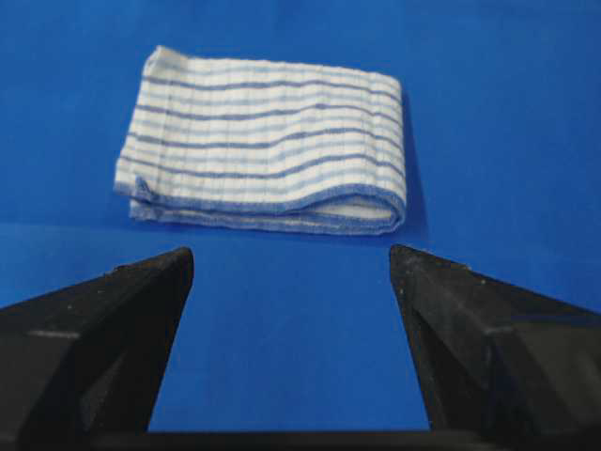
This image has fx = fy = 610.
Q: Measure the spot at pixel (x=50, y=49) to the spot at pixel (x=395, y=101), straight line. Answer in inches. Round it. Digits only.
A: 11
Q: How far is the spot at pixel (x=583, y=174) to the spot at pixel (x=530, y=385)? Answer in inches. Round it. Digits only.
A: 15
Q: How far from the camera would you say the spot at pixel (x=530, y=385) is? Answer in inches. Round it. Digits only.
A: 3
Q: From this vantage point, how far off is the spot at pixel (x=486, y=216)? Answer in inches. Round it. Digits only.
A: 15
